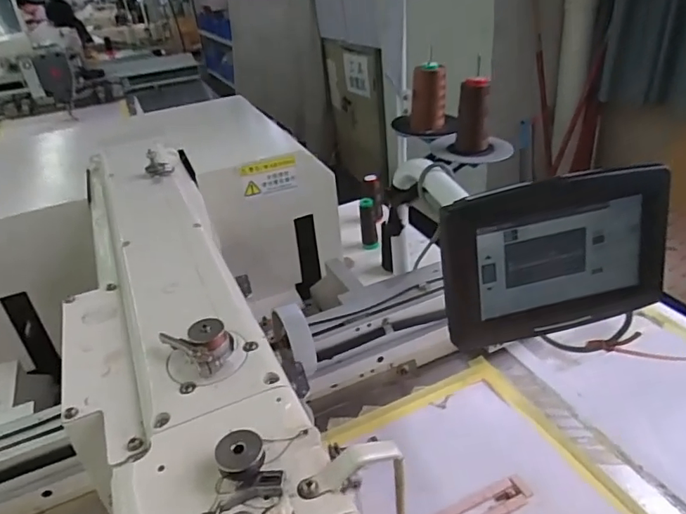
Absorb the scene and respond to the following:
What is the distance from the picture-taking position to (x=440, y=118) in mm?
896

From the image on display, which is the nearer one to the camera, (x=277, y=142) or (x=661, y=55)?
(x=277, y=142)

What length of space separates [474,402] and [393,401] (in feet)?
0.316

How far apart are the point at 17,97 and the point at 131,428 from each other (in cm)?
232.2

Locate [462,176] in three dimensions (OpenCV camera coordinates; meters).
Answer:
(0.459, -0.308, 1.975)

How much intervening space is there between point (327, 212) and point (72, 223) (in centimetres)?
36.2

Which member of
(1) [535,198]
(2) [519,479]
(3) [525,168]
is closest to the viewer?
(1) [535,198]

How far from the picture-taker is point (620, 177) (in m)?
0.440

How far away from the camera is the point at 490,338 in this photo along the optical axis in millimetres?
467

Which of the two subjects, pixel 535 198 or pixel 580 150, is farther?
pixel 580 150

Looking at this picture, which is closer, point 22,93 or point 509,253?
point 509,253

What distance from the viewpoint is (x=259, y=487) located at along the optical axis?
0.258 m

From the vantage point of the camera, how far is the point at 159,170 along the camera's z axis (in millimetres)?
638

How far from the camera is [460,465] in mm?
553

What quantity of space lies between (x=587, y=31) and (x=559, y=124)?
1.138 feet

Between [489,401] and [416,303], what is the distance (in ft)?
0.489

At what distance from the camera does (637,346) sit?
2.339 feet

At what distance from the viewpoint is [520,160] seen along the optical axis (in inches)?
72.92

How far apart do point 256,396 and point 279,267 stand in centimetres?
54.7

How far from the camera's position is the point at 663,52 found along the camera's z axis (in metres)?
1.587

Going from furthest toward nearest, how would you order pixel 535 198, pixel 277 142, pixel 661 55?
pixel 661 55 > pixel 277 142 > pixel 535 198

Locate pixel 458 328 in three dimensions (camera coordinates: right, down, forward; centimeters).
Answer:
(10.3, 6.4, 45.8)

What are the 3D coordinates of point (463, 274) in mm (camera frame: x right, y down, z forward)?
(103, 15, 442)
